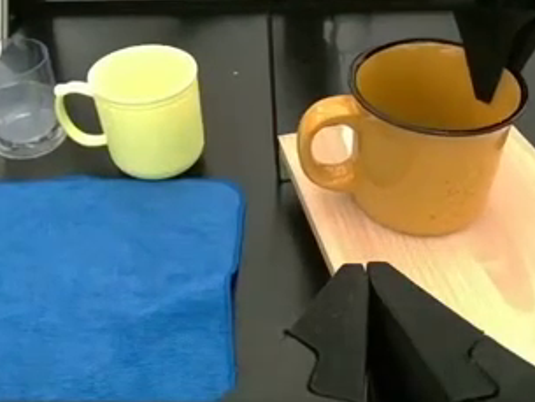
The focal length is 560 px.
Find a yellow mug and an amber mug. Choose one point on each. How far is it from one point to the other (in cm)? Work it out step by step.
Yellow mug: pixel (142, 86), depth ≈ 46.9 cm
Amber mug: pixel (416, 174), depth ≈ 35.1 cm
Gap across the image ≈ 21.9 cm
Depth gap = 46.9 - 35.1 = 11.8 cm
Total distance = sqrt(gap across the image^2 + depth gap^2) = sqrt(21.9^2 + 11.8^2) = 24.9 cm
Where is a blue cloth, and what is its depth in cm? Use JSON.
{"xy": [37, 290], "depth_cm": 40.2}
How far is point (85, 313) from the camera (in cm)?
38.9
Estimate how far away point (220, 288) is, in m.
0.402
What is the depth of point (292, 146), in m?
0.459
